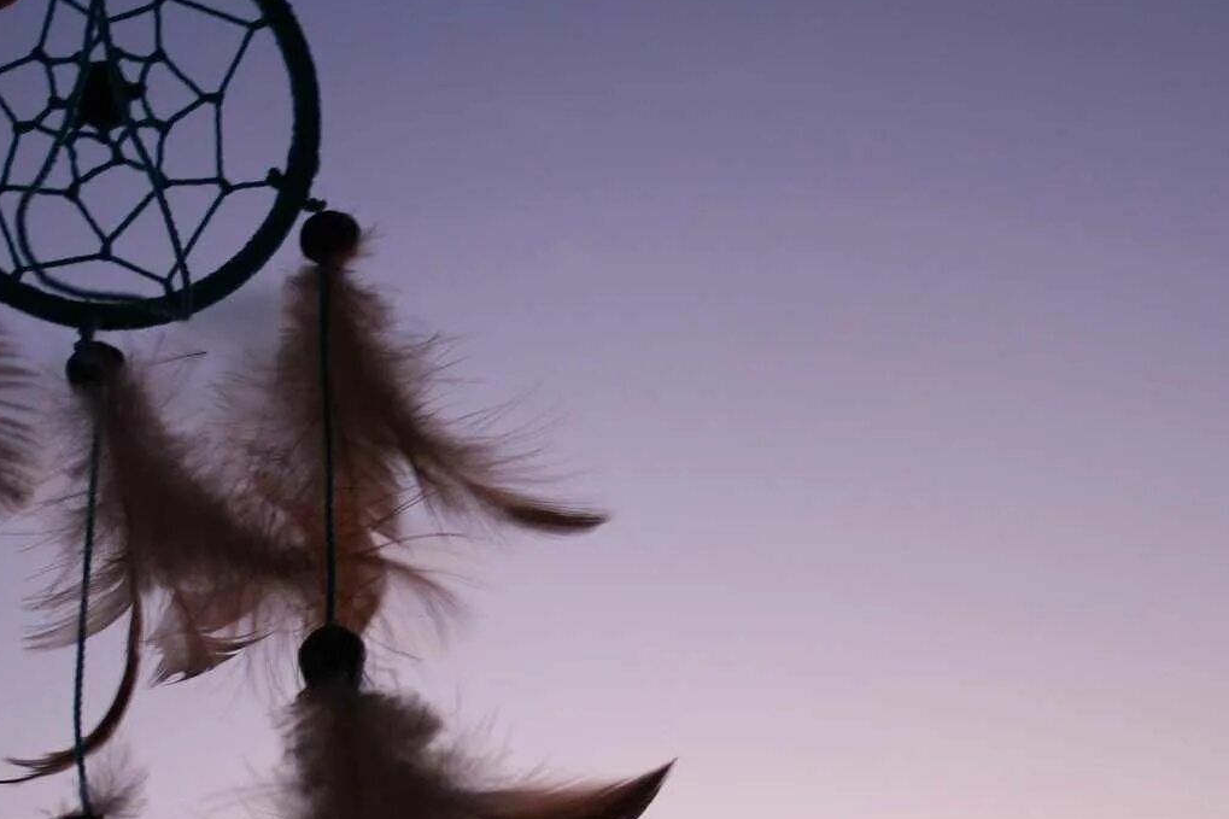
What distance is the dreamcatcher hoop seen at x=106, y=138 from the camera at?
29.7 cm
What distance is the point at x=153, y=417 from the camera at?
29.2 cm
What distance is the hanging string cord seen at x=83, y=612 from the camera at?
26.3 cm
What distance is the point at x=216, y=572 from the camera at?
28.8 cm
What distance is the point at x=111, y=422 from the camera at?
28.6 cm
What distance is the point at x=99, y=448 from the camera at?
28.6 cm
